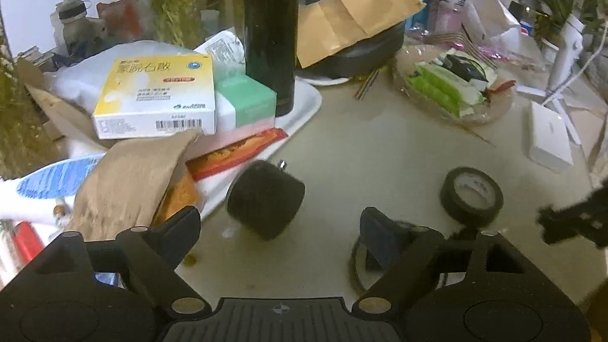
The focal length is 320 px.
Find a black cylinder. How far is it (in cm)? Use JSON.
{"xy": [264, 204], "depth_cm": 24.0}
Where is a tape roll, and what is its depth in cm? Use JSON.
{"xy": [471, 195], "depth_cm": 29.9}
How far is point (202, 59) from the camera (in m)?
0.323
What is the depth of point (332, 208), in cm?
29.8
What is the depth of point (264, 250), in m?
0.261
